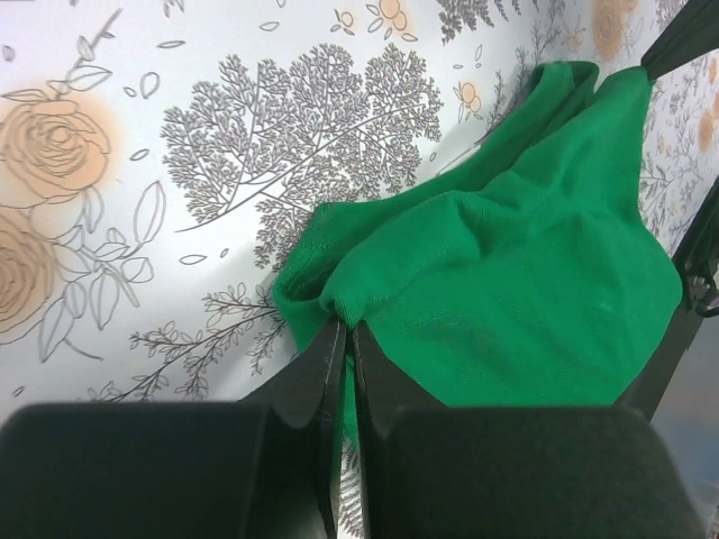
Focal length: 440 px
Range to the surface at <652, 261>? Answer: Around 28.4 centimetres
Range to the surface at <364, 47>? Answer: Around 18.1 centimetres
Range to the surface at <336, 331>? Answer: Around 12.6 centimetres
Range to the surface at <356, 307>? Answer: Around 14.7 centimetres
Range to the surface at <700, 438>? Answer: Around 54.9 centimetres
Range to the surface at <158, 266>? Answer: Around 14.5 centimetres
